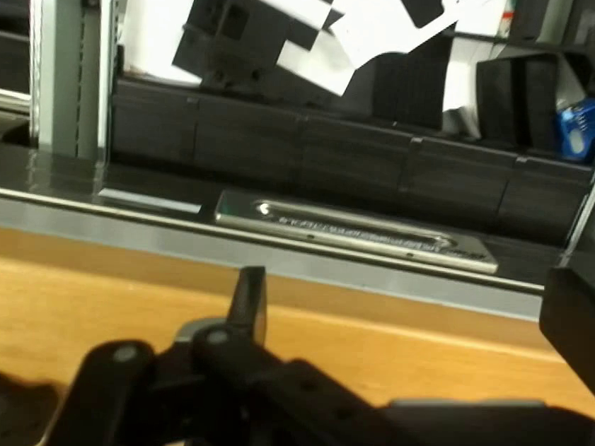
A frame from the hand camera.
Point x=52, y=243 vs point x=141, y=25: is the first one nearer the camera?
yes

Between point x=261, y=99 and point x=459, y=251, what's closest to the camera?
point x=459, y=251

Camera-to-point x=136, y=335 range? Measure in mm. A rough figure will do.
275 millimetres

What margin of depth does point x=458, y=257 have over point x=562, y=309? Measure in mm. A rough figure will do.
217 millimetres

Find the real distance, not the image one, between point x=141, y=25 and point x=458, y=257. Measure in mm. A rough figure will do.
319 millimetres

